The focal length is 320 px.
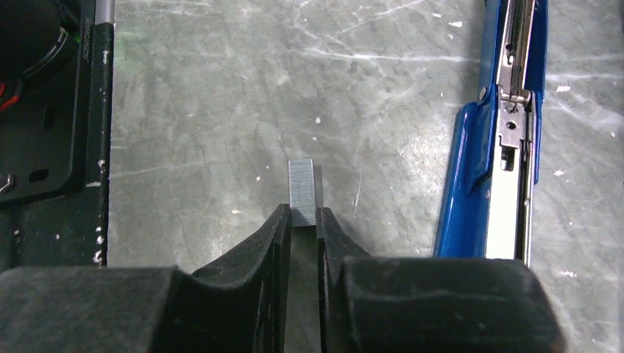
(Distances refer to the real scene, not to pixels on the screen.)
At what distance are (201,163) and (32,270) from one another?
140mm

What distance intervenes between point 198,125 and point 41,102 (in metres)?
0.09

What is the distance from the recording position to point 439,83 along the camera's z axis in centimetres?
17.4

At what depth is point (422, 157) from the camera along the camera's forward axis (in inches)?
6.32

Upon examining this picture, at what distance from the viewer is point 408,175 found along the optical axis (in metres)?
0.16

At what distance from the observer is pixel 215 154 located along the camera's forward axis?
17.1 centimetres

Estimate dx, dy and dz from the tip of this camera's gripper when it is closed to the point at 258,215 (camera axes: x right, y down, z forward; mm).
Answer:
(-23, 1, 9)

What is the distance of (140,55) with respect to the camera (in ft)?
0.65

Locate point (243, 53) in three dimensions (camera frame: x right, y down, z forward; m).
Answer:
(-0.045, -0.074, 0.193)

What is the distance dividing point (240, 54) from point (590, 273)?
0.685 ft

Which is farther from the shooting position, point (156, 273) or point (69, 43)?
point (69, 43)

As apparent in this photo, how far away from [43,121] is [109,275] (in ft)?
0.65

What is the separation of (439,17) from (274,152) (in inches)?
5.03

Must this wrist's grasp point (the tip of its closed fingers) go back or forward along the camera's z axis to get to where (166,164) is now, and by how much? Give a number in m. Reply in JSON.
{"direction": "forward", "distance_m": 0.022}

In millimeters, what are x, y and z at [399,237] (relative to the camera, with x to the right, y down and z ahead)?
(38, 29, 148)

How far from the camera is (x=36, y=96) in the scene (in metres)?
0.18

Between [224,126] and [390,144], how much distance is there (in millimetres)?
91

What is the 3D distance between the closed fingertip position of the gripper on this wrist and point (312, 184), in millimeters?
15

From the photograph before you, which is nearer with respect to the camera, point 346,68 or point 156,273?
point 156,273

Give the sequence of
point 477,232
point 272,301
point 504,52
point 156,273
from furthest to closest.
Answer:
1. point 504,52
2. point 477,232
3. point 272,301
4. point 156,273

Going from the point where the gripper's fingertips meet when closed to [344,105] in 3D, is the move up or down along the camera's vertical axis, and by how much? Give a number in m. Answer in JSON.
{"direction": "up", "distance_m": 0.057}

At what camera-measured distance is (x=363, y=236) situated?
0.491 ft

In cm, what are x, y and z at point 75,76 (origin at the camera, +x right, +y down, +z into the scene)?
(-14.2, -5.8, 18.5)

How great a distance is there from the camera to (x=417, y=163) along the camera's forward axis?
159mm

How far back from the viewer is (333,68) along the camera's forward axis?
0.601ft

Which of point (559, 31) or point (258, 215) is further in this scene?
point (559, 31)

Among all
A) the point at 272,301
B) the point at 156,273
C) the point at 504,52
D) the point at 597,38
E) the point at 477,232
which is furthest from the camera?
the point at 597,38
